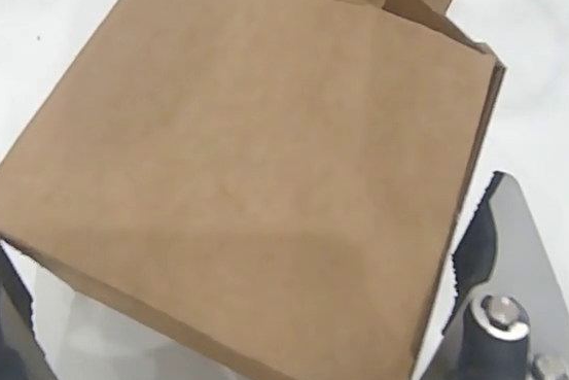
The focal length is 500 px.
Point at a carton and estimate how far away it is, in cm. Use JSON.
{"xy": [237, 179], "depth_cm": 8.9}
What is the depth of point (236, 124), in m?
0.093
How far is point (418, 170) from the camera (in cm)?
9.5
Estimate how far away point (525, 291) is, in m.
0.088
